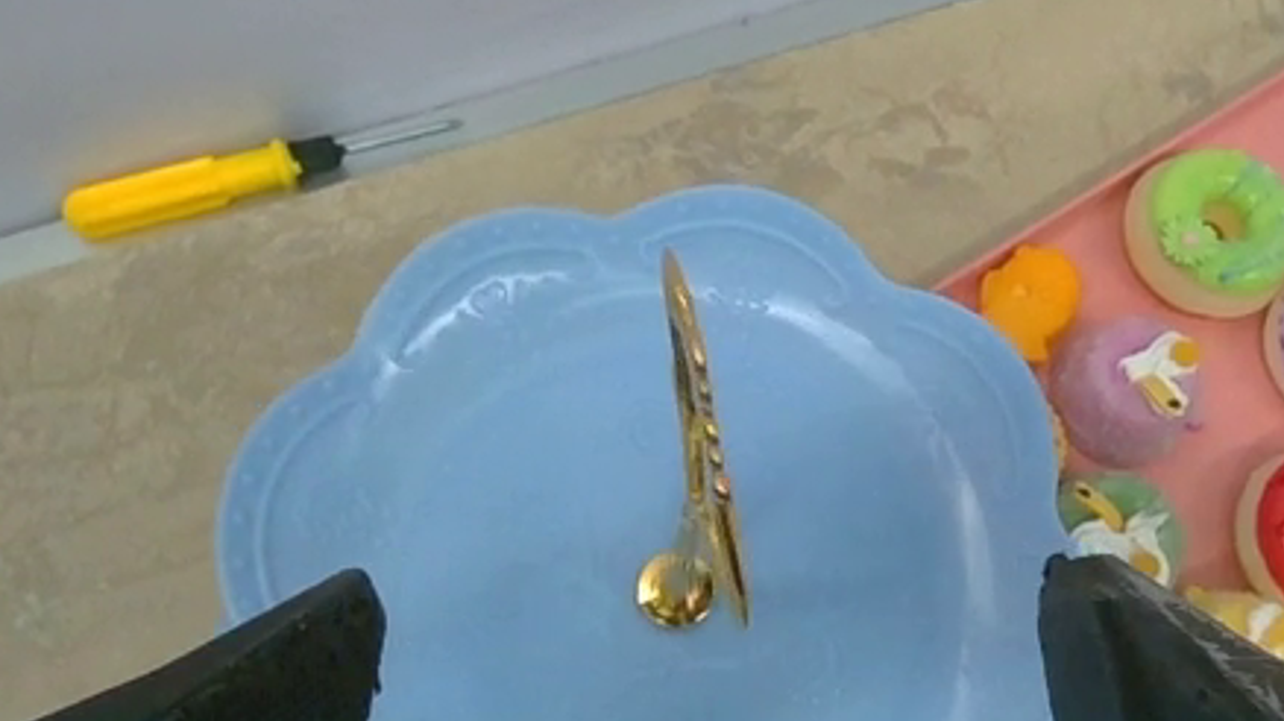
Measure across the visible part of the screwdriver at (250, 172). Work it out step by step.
True size ≈ 14.5 cm
Opposite edges: (67, 220), (456, 119)
Size in pixels = √((456 - 67)² + (220 - 119)²) = 402 px
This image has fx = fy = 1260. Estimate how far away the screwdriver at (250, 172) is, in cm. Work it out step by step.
Distance from the camera = focal length · true size / size in pixels = 1260 · 14.5 / 402 = 45.4 cm
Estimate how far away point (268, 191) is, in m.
0.482
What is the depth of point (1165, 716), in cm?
11.5
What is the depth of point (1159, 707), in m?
0.117
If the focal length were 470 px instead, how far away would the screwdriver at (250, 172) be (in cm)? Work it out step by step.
Distance from the camera = focal length · true size / size in pixels = 470 · 14.5 / 402 = 17.0 cm
